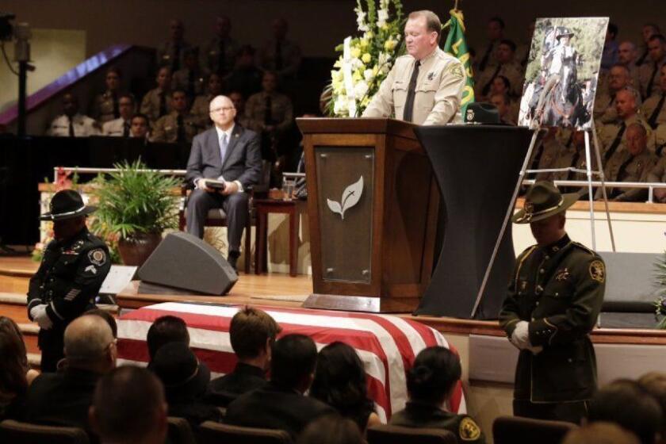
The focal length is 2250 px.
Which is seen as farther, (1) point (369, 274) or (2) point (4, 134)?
(2) point (4, 134)

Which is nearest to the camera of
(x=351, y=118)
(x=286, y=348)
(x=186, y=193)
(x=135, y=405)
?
(x=135, y=405)

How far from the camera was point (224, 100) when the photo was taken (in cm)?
1611

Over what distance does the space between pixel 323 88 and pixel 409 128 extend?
13.2 meters

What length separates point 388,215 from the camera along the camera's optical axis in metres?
9.85

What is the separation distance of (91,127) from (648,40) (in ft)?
22.5

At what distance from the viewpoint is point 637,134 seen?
17062 millimetres

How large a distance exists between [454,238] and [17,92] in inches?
690

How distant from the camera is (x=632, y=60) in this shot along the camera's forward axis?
19.7 meters

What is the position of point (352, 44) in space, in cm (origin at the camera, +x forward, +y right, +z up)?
(1192, 10, 94)

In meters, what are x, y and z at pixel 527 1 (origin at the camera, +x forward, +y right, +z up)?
(23.95, 2.07, 2.35)

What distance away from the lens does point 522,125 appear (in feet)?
33.4

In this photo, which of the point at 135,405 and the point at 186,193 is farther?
the point at 186,193

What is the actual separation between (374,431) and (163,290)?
515cm

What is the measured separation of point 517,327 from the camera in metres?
8.39

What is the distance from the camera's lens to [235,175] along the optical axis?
52.3 feet

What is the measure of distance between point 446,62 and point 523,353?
247 cm

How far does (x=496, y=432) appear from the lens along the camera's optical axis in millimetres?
6375

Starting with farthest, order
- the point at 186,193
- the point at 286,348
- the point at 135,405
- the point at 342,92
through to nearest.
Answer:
the point at 186,193 → the point at 342,92 → the point at 286,348 → the point at 135,405

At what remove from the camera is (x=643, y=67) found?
63.9ft

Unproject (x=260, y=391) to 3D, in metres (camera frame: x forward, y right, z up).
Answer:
(6.59, -0.21, -0.49)

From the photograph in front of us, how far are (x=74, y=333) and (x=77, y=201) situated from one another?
3787 millimetres

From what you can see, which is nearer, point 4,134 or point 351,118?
point 351,118
